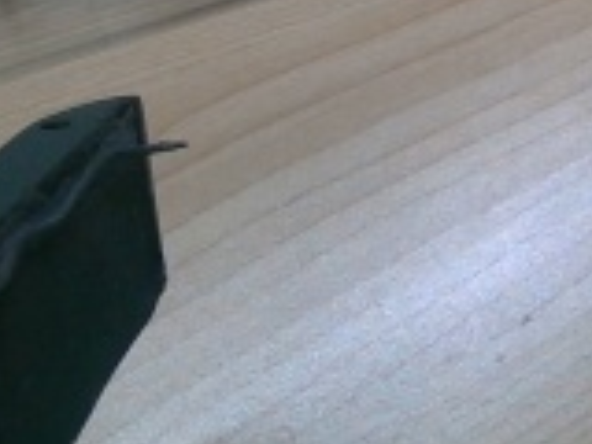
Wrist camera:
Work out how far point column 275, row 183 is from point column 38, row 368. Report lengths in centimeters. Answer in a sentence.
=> The vector from point column 275, row 183 to point column 38, row 368 has a length of 9.5 cm.
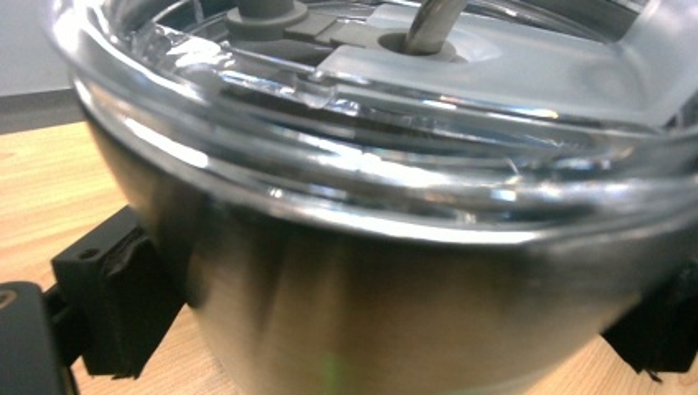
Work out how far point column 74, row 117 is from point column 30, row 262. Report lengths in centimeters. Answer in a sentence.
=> The vector from point column 74, row 117 to point column 30, row 262 has a length of 145.8 cm.
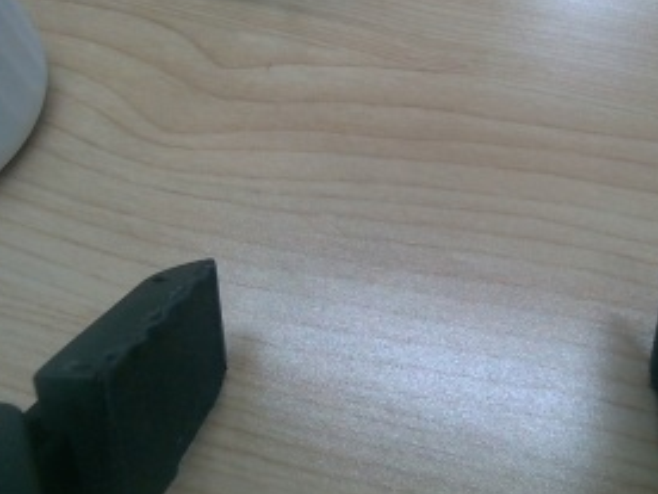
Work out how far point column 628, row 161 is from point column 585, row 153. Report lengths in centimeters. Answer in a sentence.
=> The vector from point column 628, row 161 to point column 585, row 153 has a length of 1.0 cm.
